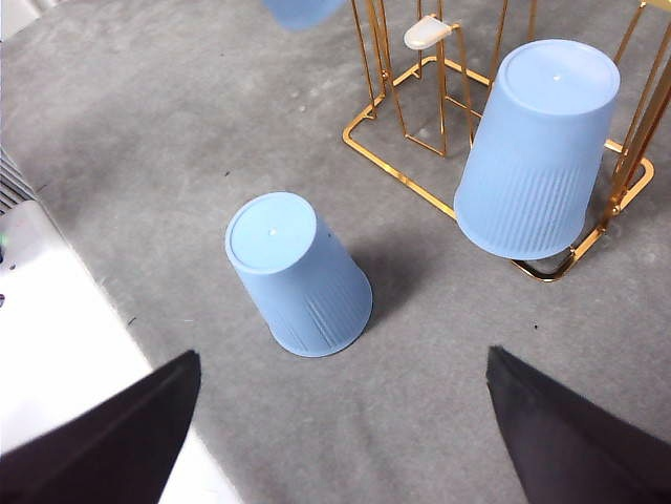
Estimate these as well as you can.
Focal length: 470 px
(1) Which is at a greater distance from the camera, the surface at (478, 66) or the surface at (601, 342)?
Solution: The surface at (478, 66).
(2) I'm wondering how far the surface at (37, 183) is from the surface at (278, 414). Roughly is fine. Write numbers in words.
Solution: Three hundred eighty-three millimetres.
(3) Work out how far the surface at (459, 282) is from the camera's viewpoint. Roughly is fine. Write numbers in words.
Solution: Three hundred forty-four millimetres.
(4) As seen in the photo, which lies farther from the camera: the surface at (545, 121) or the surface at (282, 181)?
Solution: The surface at (282, 181).
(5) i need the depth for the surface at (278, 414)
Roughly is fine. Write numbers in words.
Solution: Three hundred twenty-eight millimetres.
